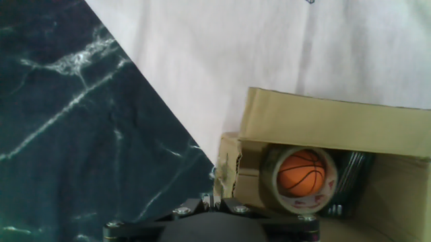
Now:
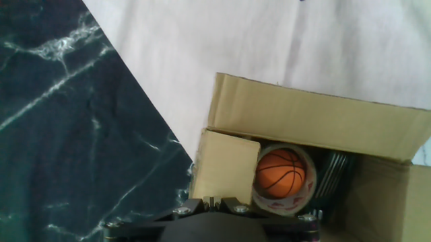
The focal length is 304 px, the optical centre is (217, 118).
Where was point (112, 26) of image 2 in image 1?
[127, 39]
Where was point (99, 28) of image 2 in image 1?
[114, 41]
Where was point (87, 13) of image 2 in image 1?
[101, 26]
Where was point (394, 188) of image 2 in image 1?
[412, 183]
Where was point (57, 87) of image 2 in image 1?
[77, 101]
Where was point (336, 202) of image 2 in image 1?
[353, 197]
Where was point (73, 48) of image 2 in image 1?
[90, 61]
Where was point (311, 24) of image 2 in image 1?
[321, 26]
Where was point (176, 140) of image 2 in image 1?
[197, 146]
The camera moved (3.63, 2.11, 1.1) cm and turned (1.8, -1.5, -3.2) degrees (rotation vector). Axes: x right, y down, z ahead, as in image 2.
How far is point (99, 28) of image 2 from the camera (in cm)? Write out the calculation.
Match in image 1: (114, 41)
Lens distortion: small
Without the rotation = (114, 41) rotated by (-1.8, 1.5, 3.2) degrees = (128, 46)
Disparity in x = 128 - 99 = 29 px
Pixels from centre = 128 - 217 = -89 px
Depth = (focal length * move right - pixels from centre * move ahead) / disparity = (304 * 3.63 - (-89) * 1.1) / 29 = (1103.52 - (-97.9)) / 29 = 1201.42 / 29 = 41.4 cm
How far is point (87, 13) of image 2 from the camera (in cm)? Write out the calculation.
Match in image 1: (101, 26)
Lens distortion: small
Without the rotation = (101, 26) rotated by (-1.8, 1.5, 3.2) degrees = (116, 31)
Disparity in x = 116 - 87 = 29 px
Pixels from centre = 116 - 217 = -101 px
Depth = (focal length * move right - pixels from centre * move ahead) / disparity = (304 * 3.63 - (-101) * 1.1) / 29 = (1103.52 - (-111.1)) / 29 = 1214.62 / 29 = 41.9 cm
